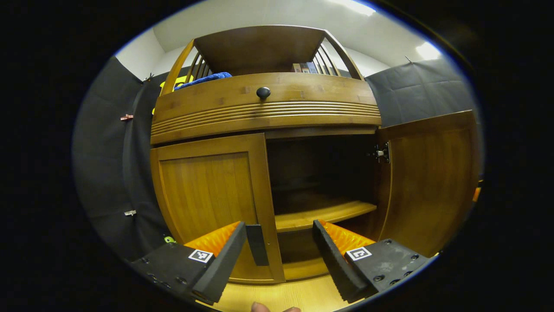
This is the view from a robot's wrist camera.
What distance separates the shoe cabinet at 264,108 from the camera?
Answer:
25.3 centimetres.
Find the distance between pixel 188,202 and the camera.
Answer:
24.5 centimetres.
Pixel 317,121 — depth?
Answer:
25.6 centimetres.
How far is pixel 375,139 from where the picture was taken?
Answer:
27.8 centimetres.
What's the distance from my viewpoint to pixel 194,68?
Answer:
39.8 centimetres.
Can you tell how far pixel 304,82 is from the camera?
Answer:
26.0 centimetres.
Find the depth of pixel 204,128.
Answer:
24.4 centimetres.
